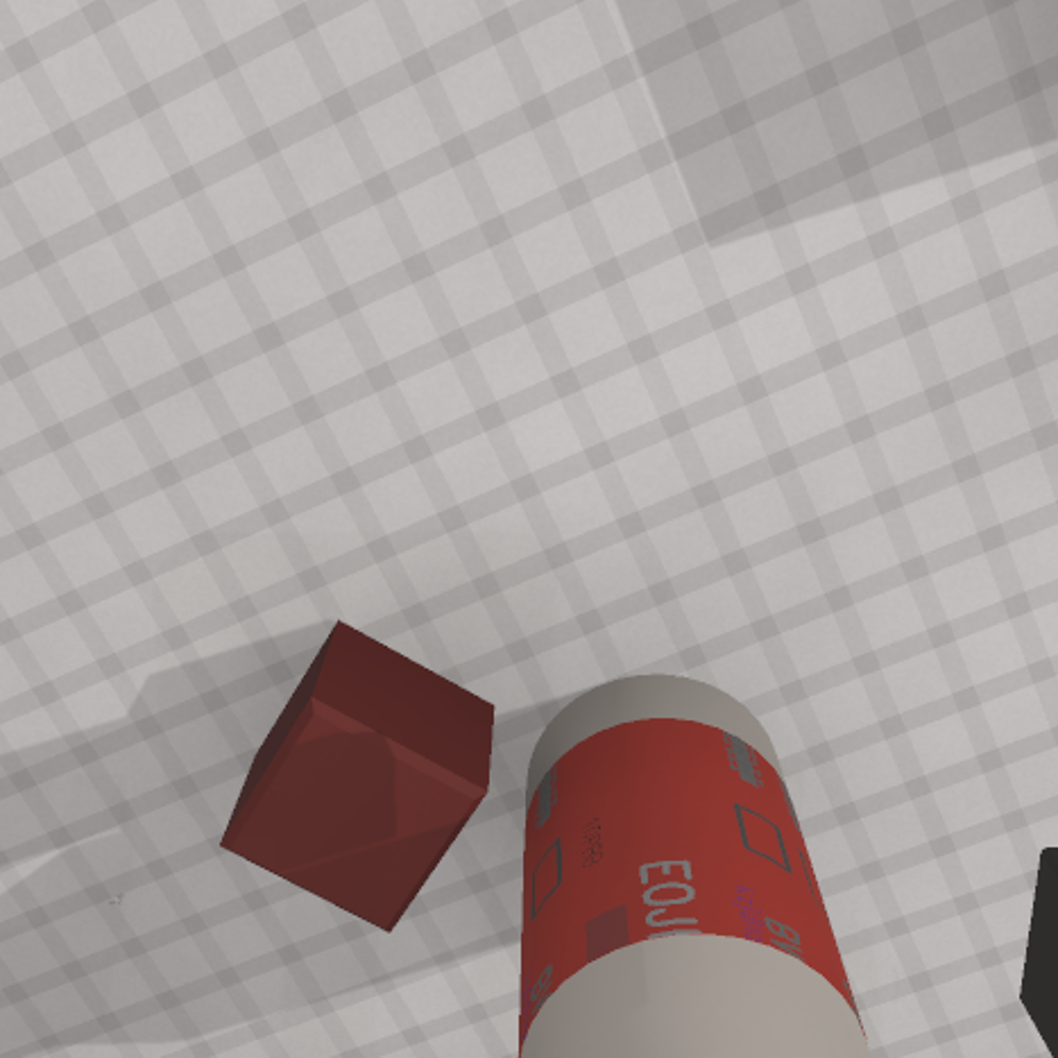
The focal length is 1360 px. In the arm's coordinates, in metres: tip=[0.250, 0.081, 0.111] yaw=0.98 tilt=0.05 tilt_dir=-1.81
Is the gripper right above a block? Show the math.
Block: pixel (363, 778)
Going straight down, the gripper lands at: (514, 545)
Error right in the picture: about -0.021 m
Error up in the picture: about -0.025 m
Picture right, in the arm's axes = (cos(yaw), sin(yaw)) = (cos(0.98), sin(0.98)) = (0.557, 0.830)
Picture up, in the arm's axes = (-sin(yaw), cos(yaw)) = (-0.830, 0.557)
Move = error right * picture right + error up * picture up = -0.021 * (0.557, 0.830) + (-0.025) * (-0.830, 0.557) = (0.009, -0.031) m
Goal = tip + move = (0.250, 0.081) + (0.009, -0.031) = (0.259, 0.050) m
Distance to move = sqrt(0.009^2 + (-0.031)^2) = 0.032 m
Lined up (within 0.02 m)? 0.032 >= 0.02, so no
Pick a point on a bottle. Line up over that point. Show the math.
Bottle: pixel (671, 889)
Going straight down, the gripper lands at: (514, 545)
Error right in the picture: about 0.021 m
Error up in the picture: about -0.022 m
Picture right, in the arm's axes = (cos(yaw), sin(yaw)) = (cos(0.98), sin(0.98)) = (0.557, 0.830)
Picture up, in the arm's axes = (-sin(yaw), cos(yaw)) = (-0.830, 0.557)
Move = error right * picture right + error up * picture up = 0.021 * (0.557, 0.830) + (-0.022) * (-0.830, 0.557) = (0.030, 0.005) m
Goal = tip + move = (0.250, 0.081) + (0.030, 0.005) = (0.280, 0.086) m
Distance to move = sqrt(0.030^2 + 0.005^2) = 0.030 m
Already lined up (within 0.02 m)? 0.030 >= 0.02, so no
